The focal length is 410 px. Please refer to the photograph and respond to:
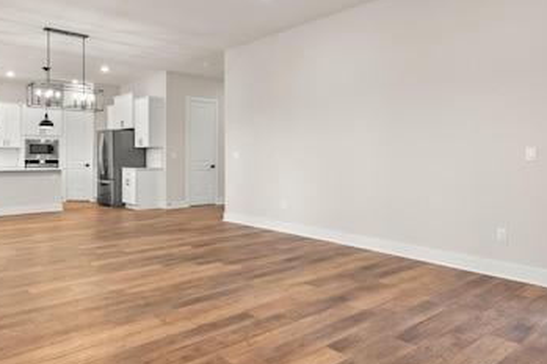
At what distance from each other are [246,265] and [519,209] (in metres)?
2.54

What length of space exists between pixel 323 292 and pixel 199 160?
6.27 m

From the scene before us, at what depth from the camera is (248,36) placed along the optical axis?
6207 mm

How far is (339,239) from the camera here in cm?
530

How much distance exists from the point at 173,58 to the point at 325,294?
5671 mm

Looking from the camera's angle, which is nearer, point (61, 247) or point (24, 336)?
point (24, 336)

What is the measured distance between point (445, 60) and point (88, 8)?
416 cm

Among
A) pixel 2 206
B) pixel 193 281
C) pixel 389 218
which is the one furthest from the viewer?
pixel 2 206

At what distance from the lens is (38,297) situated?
319cm

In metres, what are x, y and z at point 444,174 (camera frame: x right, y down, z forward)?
(1.72, -0.09, 4.28)

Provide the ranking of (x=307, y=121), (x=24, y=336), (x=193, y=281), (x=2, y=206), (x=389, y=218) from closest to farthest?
(x=24, y=336) < (x=193, y=281) < (x=389, y=218) < (x=307, y=121) < (x=2, y=206)

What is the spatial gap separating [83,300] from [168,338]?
100 cm

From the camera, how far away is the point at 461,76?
4.08 meters

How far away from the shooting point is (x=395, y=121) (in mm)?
4649

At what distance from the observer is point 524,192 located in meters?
3.75

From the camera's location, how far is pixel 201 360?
7.52 feet

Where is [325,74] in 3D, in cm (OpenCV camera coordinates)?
(67, -144, 541)

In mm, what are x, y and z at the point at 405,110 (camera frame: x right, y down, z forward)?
(1431, -797, 4555)

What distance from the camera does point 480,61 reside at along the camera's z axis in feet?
12.9

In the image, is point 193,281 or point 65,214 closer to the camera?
point 193,281

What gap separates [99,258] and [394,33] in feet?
13.4

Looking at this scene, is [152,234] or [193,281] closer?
[193,281]

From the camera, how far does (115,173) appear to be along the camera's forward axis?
29.2 feet
